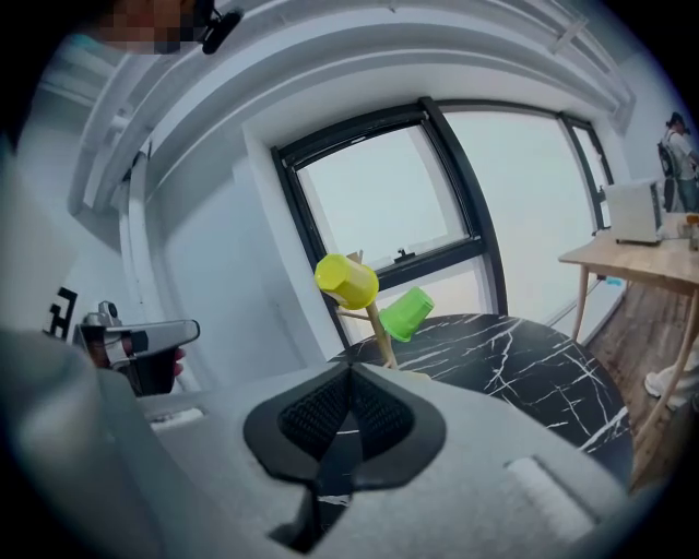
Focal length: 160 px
ok so pixel column 281, row 252 and the green cup near column 406, row 313, which one is further away from the camera in this shot
Reply in plain English.
Answer:
My answer is pixel column 281, row 252.
Which is closer to where the photo was taken from, pixel column 375, row 229 or the yellow cup near column 347, row 281? Reply in plain English.
Answer:
I'd say the yellow cup near column 347, row 281.
Looking at this photo, what's the depth of pixel column 453, row 165? Reply in plain English.
Answer:
That's 692 mm.
Straight-line distance, the green cup near column 406, row 313 to the yellow cup near column 347, row 281? Reply in plain English.
Answer:
My estimate is 124 mm.
Tell me the distance between the camera and pixel column 423, row 393. Reply in plain English.
Answer:
Its depth is about 68 mm.
Which one is farther, camera-wise: pixel column 299, row 146 or pixel column 250, row 273? Reply in plain English.
Answer:
Farther: pixel column 299, row 146
Please determine how far apart pixel column 250, row 273 and pixel column 281, row 252 are. Reply in plain English.
Answer:
Estimated: 154 mm.
Give me the depth of pixel column 208, row 269. Reply in plain English.
Answer:
The depth is 598 mm.
